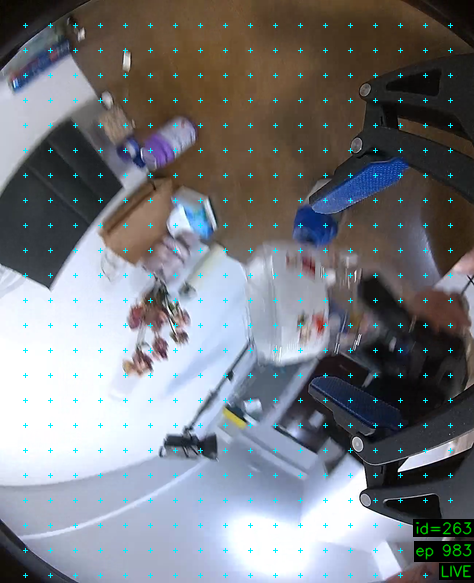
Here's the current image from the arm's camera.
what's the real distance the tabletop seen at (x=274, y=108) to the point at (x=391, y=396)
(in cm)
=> 34.3
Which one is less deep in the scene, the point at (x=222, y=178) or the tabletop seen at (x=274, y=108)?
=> tabletop seen at (x=274, y=108)
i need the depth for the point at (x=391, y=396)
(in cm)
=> 14.5
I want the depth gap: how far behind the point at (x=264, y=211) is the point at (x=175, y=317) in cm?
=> 34.0
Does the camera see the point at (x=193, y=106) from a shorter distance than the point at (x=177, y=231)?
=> yes
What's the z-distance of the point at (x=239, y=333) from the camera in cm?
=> 196.7
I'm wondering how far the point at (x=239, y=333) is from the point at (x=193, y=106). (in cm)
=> 182.3
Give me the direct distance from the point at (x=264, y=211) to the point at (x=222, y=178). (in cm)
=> 11.5
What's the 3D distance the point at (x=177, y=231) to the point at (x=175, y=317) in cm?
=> 32.3
